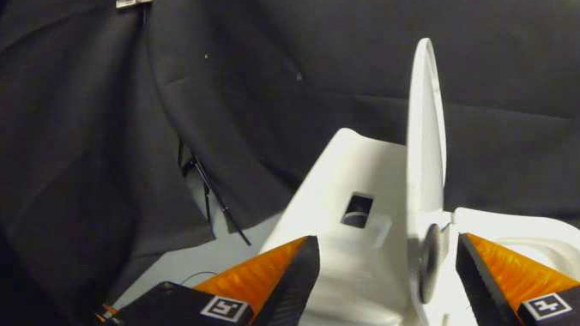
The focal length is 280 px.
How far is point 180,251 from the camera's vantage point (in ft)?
3.619

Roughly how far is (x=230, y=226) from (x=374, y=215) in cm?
93.5

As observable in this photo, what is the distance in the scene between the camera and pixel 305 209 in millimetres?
383

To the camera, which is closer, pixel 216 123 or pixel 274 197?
pixel 216 123

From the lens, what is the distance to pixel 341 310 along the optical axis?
26.9 cm

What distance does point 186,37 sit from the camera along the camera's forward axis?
69.8cm

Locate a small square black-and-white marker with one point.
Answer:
(226,307)

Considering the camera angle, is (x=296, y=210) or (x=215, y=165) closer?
(x=296, y=210)

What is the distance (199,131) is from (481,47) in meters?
0.850

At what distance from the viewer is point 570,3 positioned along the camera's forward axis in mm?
286

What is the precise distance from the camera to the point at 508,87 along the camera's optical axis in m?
0.502

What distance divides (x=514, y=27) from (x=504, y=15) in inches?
1.61

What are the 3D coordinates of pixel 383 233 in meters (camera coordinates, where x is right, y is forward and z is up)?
(0.117, 0.347, -0.110)

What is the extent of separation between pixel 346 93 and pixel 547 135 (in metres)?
0.595

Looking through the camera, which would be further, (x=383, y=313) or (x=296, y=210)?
(x=296, y=210)

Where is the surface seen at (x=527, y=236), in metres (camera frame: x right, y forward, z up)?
(0.473, 0.420, -0.204)

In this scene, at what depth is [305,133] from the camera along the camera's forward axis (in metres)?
0.812

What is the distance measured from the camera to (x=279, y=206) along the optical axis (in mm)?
1134
